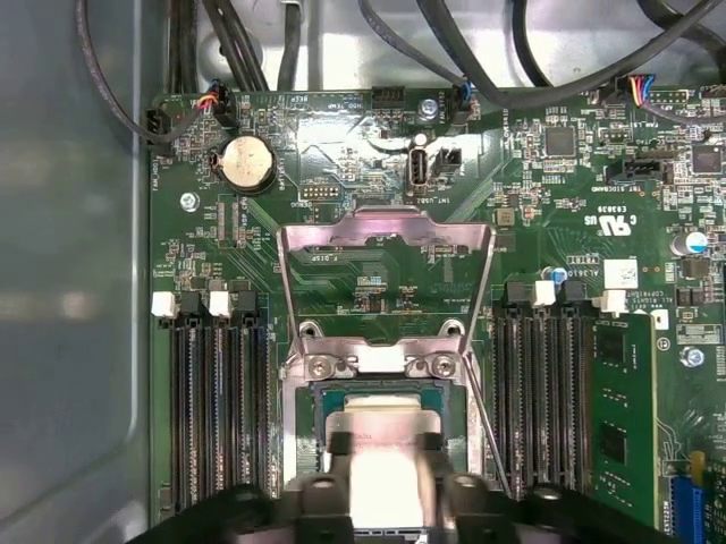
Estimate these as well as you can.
**Between point <408, 266> and point <602, 149>, what's the distance?
A. 6.1 inches
B. 3.5 inches
C. 2.1 inches**
B. 3.5 inches

**Between point <394, 73> and point <364, 253>, what's the distance?
A. 5.5 inches
B. 1.8 inches
C. 3.2 inches**
C. 3.2 inches

**Between point <639, 292> and point <398, 363>, what's the distance?
A. 16.7 inches
B. 3.9 inches
C. 8.0 inches
D. 1.9 inches**
B. 3.9 inches

**How far away does point <718, 178> sit from the point where this was shot?
A. 4.3 inches
B. 6.9 inches**
B. 6.9 inches

**does point <398, 363> sit further than 5 inches away from the lens
A. Yes
B. No**
A. Yes

